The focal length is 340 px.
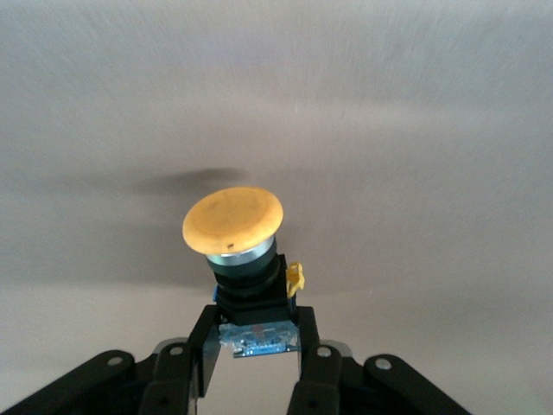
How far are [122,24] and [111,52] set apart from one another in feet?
0.04

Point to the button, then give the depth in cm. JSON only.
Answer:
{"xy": [238, 238], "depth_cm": 11.2}

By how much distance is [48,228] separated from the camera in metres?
0.18

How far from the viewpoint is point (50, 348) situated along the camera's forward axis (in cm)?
22.3

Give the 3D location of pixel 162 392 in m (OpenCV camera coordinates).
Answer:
(-0.031, 0.048, 0.089)

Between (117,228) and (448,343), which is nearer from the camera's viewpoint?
(117,228)

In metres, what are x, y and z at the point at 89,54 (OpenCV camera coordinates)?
(-0.080, -0.066, 0.139)

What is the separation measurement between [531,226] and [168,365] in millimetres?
200

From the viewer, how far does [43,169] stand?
0.16m

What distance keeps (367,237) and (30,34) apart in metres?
0.18

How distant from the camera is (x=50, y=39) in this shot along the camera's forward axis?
0.14 metres

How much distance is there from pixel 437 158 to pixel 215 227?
0.12 metres

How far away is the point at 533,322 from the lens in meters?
0.23

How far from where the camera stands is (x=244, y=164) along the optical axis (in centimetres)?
16.5

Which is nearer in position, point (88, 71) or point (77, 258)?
point (88, 71)

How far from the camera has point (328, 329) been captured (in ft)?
0.73

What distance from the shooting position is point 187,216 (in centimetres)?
12.5
